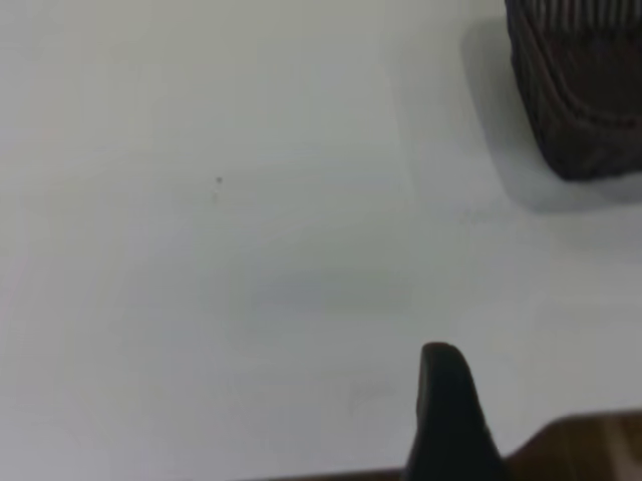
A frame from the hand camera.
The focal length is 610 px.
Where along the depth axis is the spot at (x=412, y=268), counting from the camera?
46.1 cm
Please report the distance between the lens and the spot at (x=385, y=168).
49.9 cm
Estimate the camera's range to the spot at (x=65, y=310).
45.3 cm
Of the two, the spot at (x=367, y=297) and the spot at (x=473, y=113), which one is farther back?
the spot at (x=473, y=113)
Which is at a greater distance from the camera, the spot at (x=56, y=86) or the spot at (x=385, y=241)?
the spot at (x=56, y=86)
